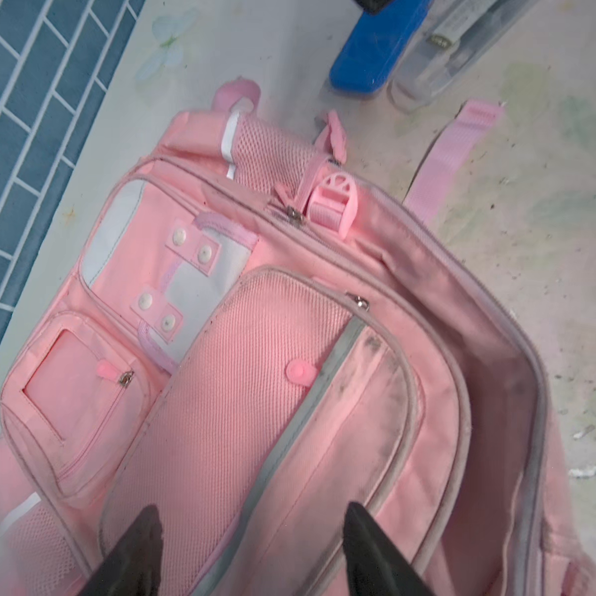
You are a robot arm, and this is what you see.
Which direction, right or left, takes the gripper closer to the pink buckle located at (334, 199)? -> right
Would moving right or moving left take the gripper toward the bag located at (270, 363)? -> right
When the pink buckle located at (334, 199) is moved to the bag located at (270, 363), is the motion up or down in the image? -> down
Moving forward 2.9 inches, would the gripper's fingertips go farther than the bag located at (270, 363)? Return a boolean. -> False
